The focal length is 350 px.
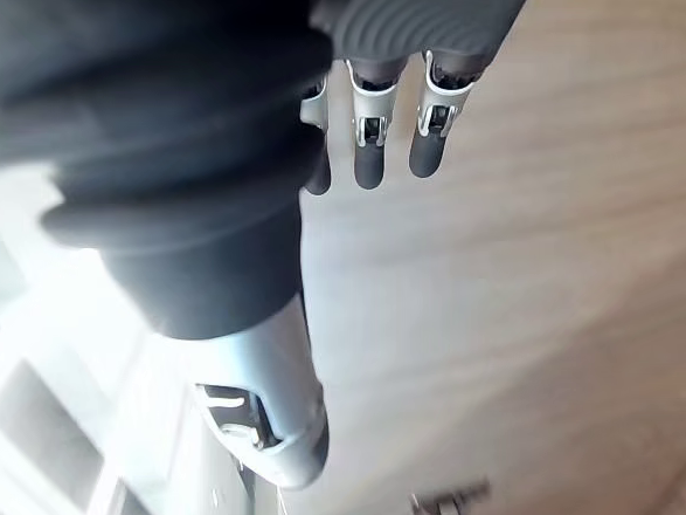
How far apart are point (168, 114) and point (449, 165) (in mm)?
199

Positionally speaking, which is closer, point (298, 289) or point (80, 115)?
point (80, 115)

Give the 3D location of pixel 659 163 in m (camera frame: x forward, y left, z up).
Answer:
(0.248, -0.210, 0.062)

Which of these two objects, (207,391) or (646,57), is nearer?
(207,391)

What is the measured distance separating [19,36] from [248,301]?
4.5 cm

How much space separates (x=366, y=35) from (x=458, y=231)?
18.9 centimetres

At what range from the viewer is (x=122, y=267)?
5.6cm

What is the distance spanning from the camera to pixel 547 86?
21.5 centimetres

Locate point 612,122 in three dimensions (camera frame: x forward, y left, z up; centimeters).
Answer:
(23.0, -16.6, 8.3)

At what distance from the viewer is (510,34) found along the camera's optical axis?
199mm

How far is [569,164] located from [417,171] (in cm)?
12.2

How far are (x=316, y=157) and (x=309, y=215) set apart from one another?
0.154 meters

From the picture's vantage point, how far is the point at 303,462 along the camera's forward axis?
0.083 meters

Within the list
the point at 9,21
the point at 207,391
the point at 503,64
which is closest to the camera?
the point at 9,21

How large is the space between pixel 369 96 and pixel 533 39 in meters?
0.128

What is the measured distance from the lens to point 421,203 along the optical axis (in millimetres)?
228

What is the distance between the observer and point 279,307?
0.066 metres

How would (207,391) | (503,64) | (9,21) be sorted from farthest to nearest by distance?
(503,64) > (207,391) > (9,21)

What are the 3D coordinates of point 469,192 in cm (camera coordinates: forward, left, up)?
(23.1, -7.9, 4.1)

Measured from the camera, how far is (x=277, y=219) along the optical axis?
0.061 metres

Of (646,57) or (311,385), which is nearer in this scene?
(311,385)

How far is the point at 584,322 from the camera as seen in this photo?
0.948 ft

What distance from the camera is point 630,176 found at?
24.7 cm
